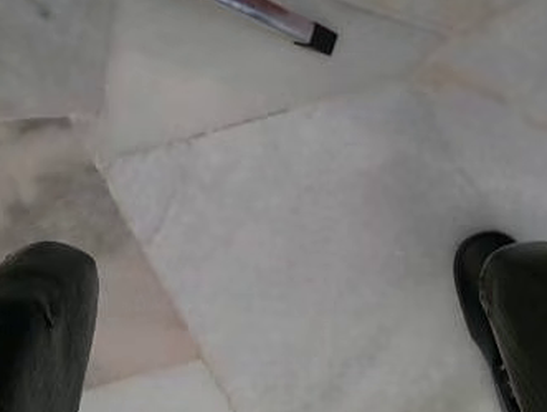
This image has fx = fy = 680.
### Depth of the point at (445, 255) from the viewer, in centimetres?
Close to 64.0 cm.

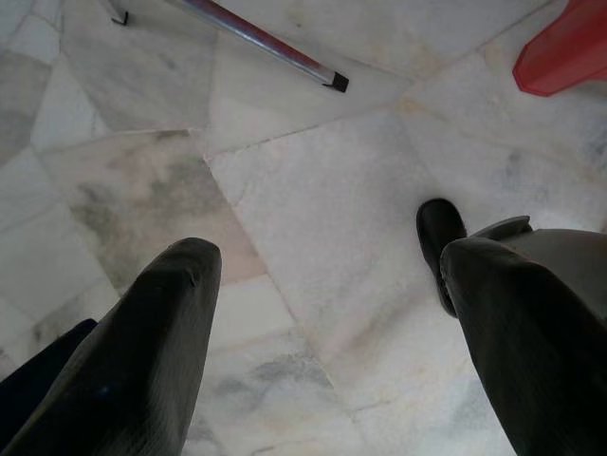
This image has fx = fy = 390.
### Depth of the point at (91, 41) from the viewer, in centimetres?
Close to 68.9 cm.

